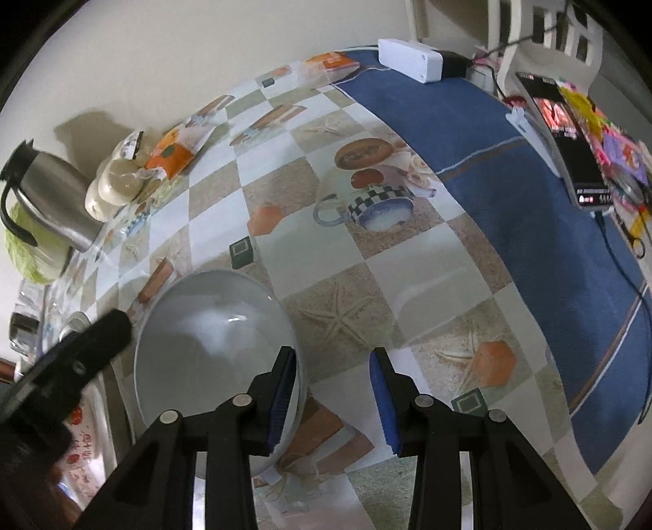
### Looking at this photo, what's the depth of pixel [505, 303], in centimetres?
Approximately 13.4 cm

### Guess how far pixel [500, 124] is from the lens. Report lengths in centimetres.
Approximately 18.6 cm

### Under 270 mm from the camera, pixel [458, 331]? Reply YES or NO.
YES

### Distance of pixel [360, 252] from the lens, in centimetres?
Approximately 16.8 cm

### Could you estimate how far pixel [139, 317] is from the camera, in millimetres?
Approximately 200 mm

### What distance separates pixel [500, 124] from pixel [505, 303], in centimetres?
Approximately 21.3 cm

